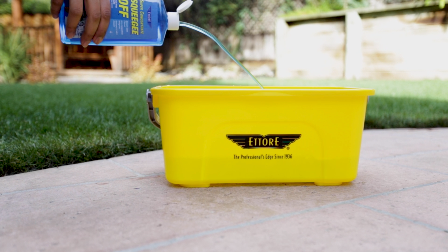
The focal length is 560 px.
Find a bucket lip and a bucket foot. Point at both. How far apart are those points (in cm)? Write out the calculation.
Bucket lip: at (258, 90), depth ≈ 113.8 cm
Bucket foot: at (196, 185), depth ≈ 121.2 cm
Offset in the image plane ≈ 24.0 cm
Depth offset = 121.2 - 113.8 = 7.4 cm
Total distance = sqrt(offset in the image plane^2 + depth offset^2) = sqrt(24.0^2 + 7.4^2) = 25.1 cm
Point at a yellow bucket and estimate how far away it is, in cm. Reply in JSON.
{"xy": [259, 134], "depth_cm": 118.1}
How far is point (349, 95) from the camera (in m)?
1.161
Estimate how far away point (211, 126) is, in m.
1.164
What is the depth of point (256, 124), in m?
1.177
